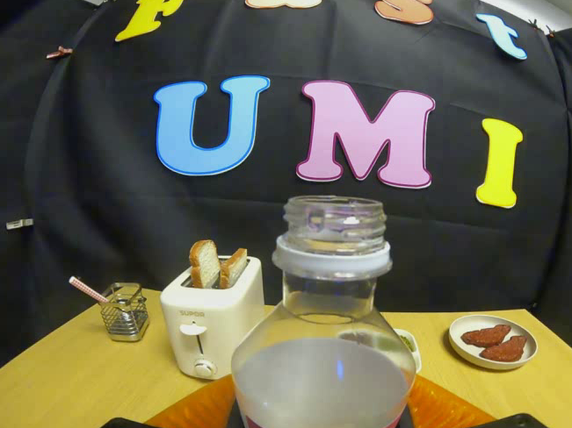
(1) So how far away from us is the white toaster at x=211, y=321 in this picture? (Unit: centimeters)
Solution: 33.4 cm
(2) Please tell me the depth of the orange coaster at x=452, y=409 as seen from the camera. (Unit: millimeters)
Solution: 68 mm
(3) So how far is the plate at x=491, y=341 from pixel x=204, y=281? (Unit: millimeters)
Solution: 542 mm
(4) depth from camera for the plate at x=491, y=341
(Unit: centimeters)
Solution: 39.2 cm
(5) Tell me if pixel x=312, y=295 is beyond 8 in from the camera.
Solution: No
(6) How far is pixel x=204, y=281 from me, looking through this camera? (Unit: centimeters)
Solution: 42.4 cm
